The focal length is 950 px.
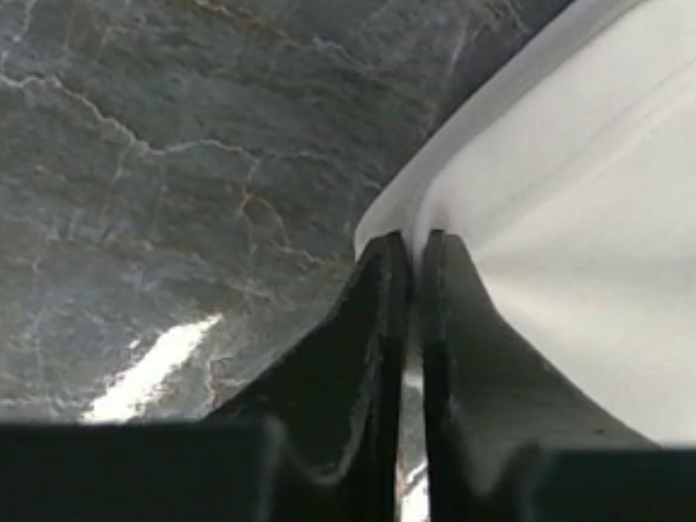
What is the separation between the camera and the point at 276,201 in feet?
0.497

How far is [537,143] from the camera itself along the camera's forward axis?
155 mm

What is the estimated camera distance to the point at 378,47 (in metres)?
0.144

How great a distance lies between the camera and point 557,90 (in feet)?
0.500

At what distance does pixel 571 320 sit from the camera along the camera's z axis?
0.171 meters

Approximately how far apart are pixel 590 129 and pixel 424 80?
0.031 meters

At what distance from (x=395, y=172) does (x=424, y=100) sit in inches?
0.50

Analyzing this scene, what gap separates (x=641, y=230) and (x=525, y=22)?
4.5 centimetres

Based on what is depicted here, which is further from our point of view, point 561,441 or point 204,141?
point 204,141

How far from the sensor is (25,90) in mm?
136

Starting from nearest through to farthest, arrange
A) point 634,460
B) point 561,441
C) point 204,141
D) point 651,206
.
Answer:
point 634,460 < point 561,441 < point 204,141 < point 651,206

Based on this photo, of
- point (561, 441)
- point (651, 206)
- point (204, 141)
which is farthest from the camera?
point (651, 206)

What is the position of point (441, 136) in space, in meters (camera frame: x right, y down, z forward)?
(0.015, -0.020, 0.153)

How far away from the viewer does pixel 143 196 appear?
0.481 ft

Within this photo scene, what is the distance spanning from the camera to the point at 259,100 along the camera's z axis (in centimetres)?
14.4

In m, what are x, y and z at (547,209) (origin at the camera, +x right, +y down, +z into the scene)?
(0.034, -0.009, 0.160)

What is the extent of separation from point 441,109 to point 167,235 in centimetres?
4.7

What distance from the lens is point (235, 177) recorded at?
14.8 cm

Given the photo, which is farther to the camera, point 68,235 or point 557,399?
point 68,235

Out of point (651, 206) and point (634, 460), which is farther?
point (651, 206)

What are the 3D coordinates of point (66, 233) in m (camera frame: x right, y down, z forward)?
(-0.042, -0.005, 0.146)

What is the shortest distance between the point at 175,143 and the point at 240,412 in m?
0.069
